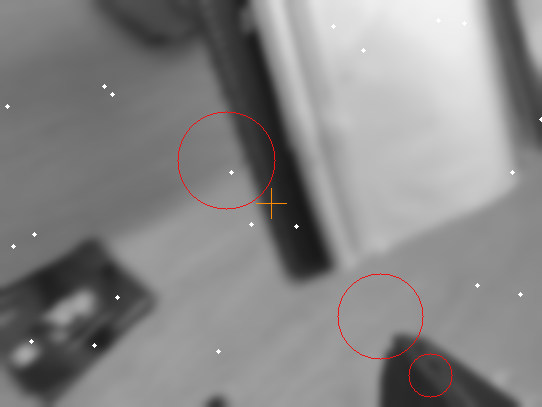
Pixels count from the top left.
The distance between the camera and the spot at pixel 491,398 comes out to 3.1 inches.
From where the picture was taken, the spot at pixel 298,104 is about 6.6 inches away.
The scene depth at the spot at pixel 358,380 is 14.6 inches.
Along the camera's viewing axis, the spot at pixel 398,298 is 16.8 inches out.
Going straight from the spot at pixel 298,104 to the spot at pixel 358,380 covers 9.6 inches.
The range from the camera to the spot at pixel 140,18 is 18.6 inches.
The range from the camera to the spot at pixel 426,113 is 7.1 inches.
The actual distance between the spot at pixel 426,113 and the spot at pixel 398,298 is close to 10.4 inches.
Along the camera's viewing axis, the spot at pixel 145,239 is 14.4 inches out.
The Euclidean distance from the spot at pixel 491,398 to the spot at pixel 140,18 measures 17.6 inches.
